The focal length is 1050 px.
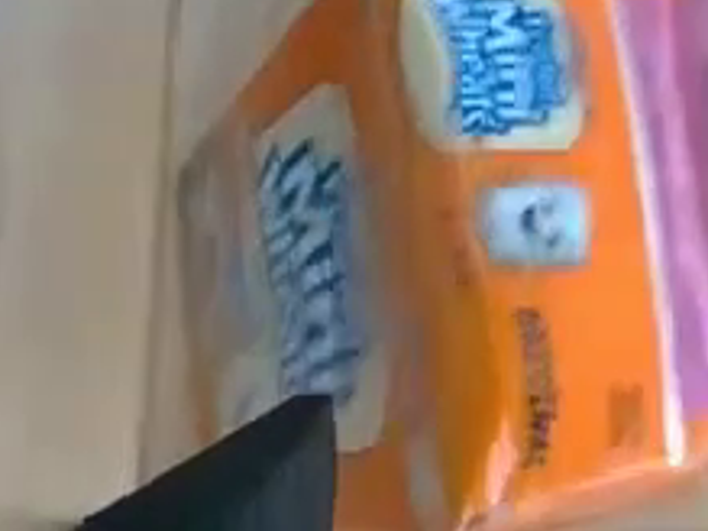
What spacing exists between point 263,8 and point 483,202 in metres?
0.143

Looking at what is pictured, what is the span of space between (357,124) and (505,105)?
21 millimetres

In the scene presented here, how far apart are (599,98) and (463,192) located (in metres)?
0.022

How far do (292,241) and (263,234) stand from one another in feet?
0.044

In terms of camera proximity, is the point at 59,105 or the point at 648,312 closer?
the point at 648,312

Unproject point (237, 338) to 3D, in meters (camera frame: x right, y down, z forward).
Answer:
(-0.019, 0.012, 0.183)

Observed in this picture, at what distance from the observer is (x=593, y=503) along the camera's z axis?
0.121 m

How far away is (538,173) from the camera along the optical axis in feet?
0.391

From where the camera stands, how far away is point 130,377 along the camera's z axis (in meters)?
0.367

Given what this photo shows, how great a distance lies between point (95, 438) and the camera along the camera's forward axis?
1.184 ft

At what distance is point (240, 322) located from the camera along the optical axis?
181 millimetres

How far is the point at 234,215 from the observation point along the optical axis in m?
0.182

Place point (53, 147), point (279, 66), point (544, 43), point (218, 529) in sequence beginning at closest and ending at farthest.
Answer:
1. point (218, 529)
2. point (544, 43)
3. point (279, 66)
4. point (53, 147)

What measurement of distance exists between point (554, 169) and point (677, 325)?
0.081 ft

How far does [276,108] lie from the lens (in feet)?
0.520

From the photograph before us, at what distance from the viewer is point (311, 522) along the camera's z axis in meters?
0.098

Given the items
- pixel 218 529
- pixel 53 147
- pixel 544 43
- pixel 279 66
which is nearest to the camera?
pixel 218 529

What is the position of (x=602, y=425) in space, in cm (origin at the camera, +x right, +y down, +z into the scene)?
(2.9, 1.8, 11.8)

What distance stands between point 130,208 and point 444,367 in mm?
277

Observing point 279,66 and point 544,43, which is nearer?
point 544,43

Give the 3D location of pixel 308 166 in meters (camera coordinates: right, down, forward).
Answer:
(-0.006, -0.014, 0.148)

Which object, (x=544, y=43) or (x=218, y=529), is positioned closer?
(x=218, y=529)

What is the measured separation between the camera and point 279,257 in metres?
0.161
